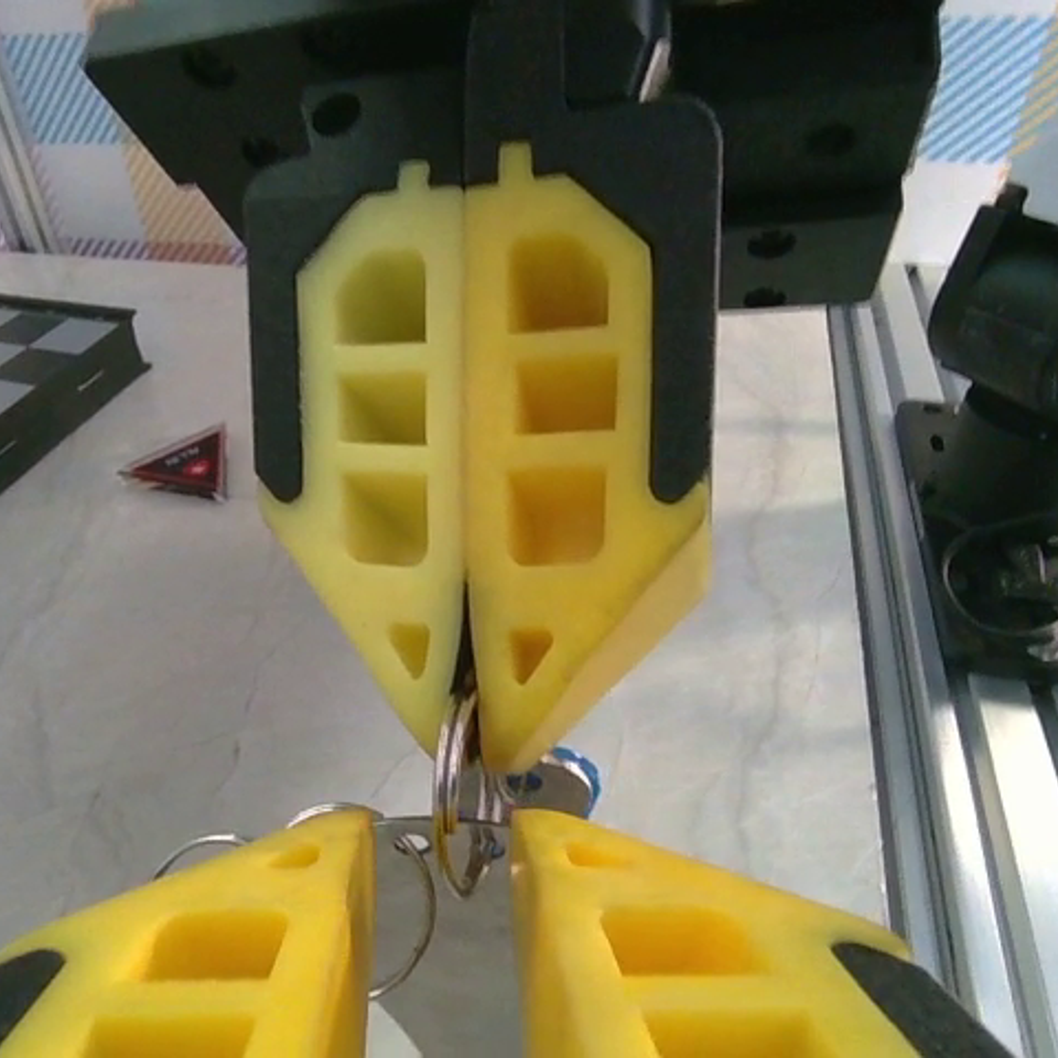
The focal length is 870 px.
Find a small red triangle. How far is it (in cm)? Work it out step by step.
Position in the image: (190, 468)
Endpoints: (135, 461), (225, 461)
Apparent span = 225 - 135 = 90 px
Real span ≈ 5.2 cm
Distance = focal length × real span / apparent span = 870 × 5.2 / 90 = 50.3 cm
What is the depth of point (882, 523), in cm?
42.6
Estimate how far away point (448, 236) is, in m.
0.092
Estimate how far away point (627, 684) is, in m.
0.354
